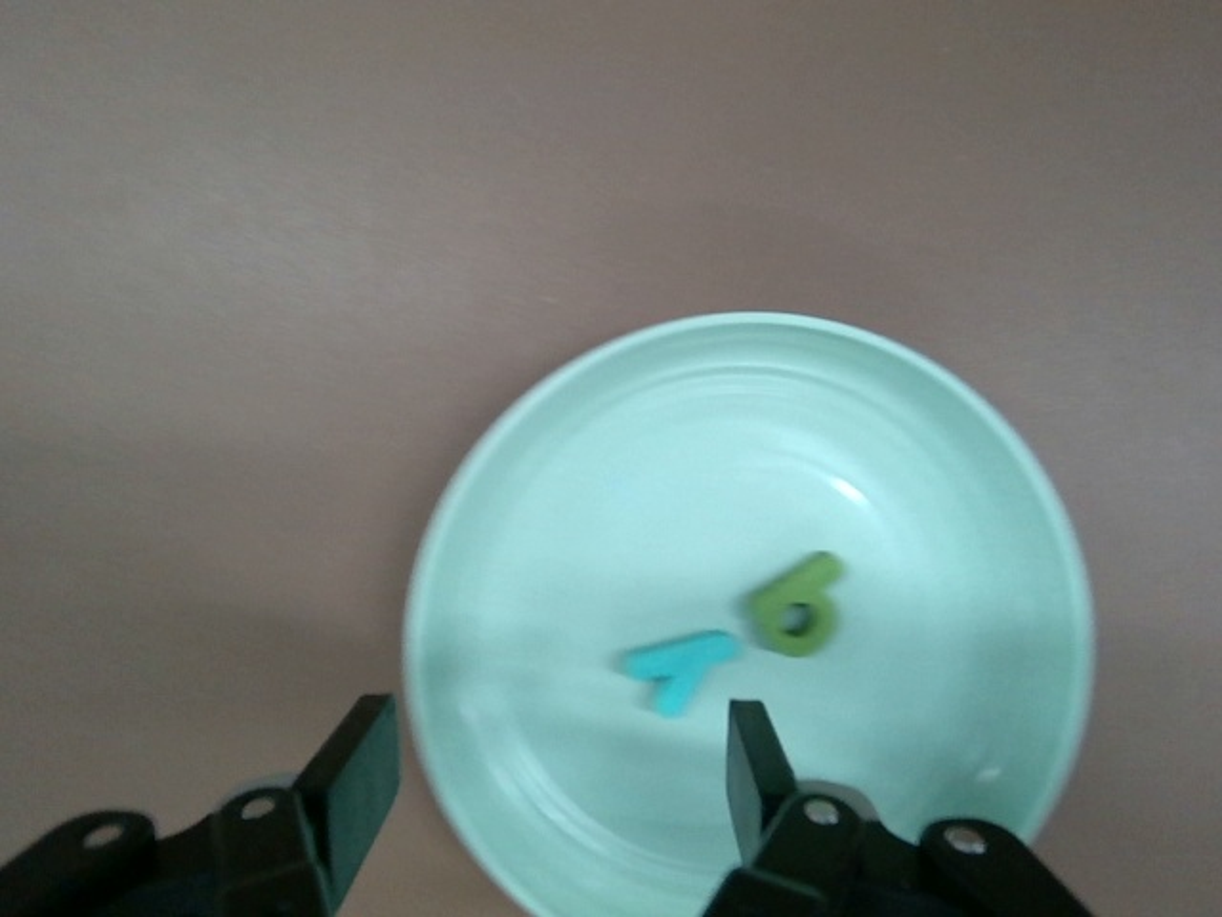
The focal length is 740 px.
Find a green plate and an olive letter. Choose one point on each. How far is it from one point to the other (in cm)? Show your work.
Green plate: pixel (573, 440), depth ≈ 22.4 cm
Olive letter: pixel (797, 602), depth ≈ 23.1 cm
Gap across the image ≈ 8.6 cm
Depth gap = 23.1 - 22.4 = 0.7 cm
Straight-line distance = √(gap across the image² + depth gap²) = √(8.6² + 0.7²) = 8.6 cm
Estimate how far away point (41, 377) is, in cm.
23.7
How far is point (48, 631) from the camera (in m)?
0.24
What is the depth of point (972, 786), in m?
0.23
